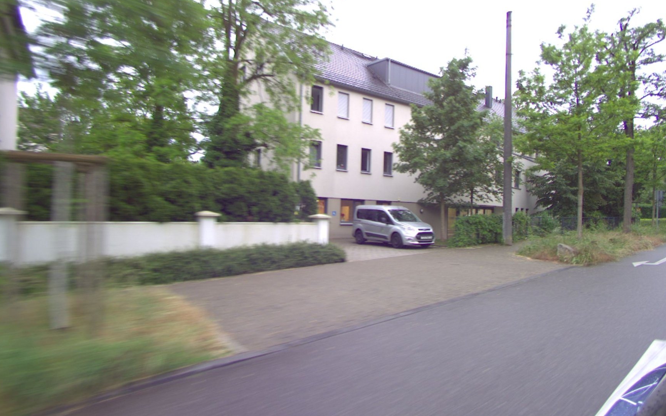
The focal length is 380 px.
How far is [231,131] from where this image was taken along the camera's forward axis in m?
13.0

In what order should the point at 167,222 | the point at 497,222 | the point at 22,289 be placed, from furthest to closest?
the point at 497,222
the point at 167,222
the point at 22,289

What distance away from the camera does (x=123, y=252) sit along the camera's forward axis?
8.10 metres

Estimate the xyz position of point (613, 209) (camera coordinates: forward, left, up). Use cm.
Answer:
(3894, -2802, -19)

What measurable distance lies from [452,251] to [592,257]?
14.8 feet

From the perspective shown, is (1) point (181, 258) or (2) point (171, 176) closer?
(1) point (181, 258)

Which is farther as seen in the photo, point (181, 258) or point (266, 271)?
point (266, 271)

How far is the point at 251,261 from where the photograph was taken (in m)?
9.21

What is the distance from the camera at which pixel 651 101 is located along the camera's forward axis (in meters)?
20.4

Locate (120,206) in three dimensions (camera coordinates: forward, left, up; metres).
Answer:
(8.01, 4.50, 0.03)

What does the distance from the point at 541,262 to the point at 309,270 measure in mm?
7881

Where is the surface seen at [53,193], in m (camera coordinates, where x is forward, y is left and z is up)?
(7.30, 5.43, 0.27)

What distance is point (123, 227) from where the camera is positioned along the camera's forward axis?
26.6 ft

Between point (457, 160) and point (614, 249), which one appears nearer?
point (614, 249)

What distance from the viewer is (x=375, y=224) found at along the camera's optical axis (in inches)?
677

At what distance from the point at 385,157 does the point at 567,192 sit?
14.6 metres

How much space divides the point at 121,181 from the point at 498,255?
11692 mm

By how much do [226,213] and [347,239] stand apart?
10683 millimetres

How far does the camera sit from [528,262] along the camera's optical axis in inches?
480

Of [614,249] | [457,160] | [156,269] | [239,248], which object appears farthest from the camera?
[457,160]

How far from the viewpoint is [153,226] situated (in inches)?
336

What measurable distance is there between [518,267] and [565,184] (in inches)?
815

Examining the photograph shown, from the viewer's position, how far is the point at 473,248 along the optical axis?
15534mm
